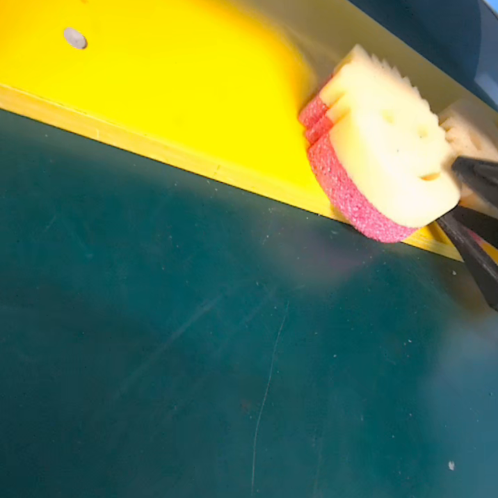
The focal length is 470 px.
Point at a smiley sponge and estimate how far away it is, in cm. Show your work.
Location: (376, 161)
Endpoints: (328, 78), (428, 225)
Span in the image = sqrt((428 - 328)^2 + (225 - 78)^2) = 178 px
Actual span: about 9.3 cm
Distance = focal length * actual span / span in the image = 470 * 9.3 / 178 = 24.6 cm
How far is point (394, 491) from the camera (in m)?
0.24
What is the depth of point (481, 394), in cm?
32.1
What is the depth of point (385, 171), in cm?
24.4
